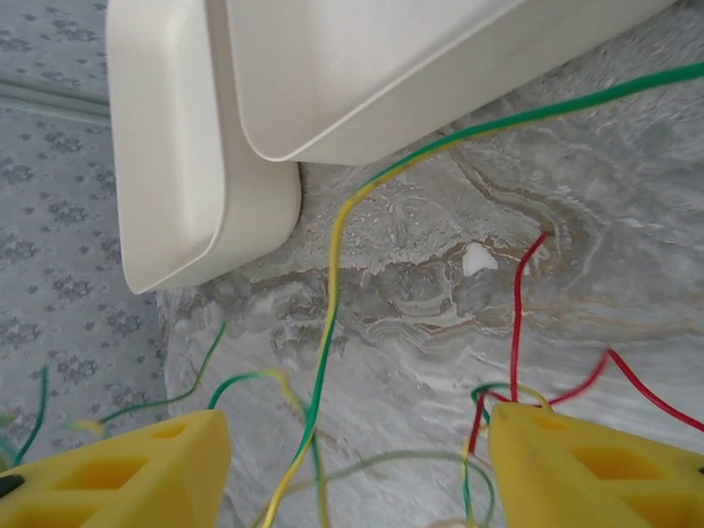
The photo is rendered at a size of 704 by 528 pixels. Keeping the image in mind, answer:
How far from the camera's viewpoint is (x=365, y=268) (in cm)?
30.2

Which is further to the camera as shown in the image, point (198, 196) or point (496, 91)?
point (198, 196)

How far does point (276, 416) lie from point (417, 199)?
0.797 ft

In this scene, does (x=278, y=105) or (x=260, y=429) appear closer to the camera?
(x=278, y=105)

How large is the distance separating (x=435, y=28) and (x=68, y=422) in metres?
0.65

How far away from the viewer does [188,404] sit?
542 millimetres

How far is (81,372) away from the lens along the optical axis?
0.60 metres

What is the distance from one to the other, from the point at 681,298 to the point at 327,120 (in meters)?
0.23

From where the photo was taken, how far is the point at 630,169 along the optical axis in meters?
0.18

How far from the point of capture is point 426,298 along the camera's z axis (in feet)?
0.87

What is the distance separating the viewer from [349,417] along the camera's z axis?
1.041 feet

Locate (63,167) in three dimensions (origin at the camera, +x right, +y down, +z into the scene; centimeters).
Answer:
(-44.5, -14.8, 65.2)

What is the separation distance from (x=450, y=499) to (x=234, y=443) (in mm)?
274

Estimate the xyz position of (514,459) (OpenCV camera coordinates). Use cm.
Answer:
(3.1, 3.7, 8.1)

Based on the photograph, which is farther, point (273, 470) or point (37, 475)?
point (273, 470)

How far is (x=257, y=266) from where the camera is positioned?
0.41 metres

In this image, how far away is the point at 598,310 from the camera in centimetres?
19.2

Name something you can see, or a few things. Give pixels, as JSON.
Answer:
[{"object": "green-yellow cable", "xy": [330, 319]}, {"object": "red cable", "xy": [516, 319]}]
